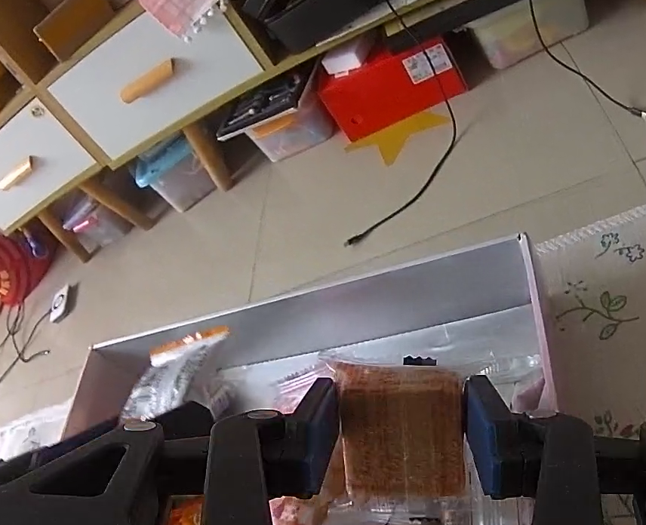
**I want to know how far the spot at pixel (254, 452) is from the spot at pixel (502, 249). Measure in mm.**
About 152 millimeters, straight-line.

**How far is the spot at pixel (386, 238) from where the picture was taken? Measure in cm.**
The camera is 80.0 centimeters from the spot at pixel (386, 238).

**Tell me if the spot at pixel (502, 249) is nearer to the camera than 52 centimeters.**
Yes

